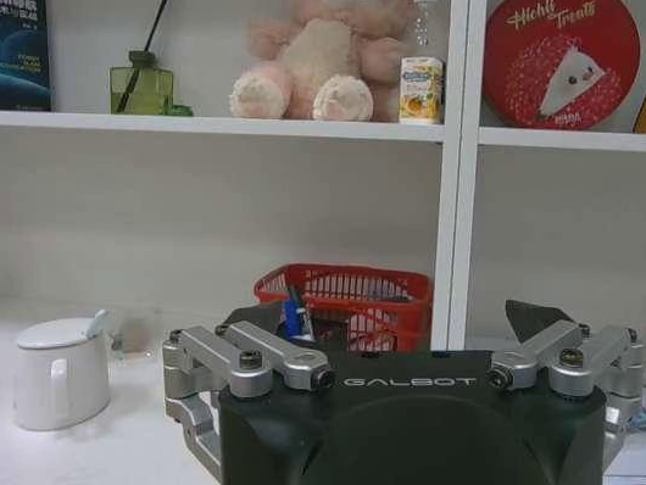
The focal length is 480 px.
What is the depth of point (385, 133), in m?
0.54
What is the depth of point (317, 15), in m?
0.68
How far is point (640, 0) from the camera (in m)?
0.70
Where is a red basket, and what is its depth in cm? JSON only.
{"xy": [383, 305], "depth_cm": 60.8}
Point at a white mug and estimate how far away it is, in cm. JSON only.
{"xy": [60, 388], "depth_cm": 48.1}
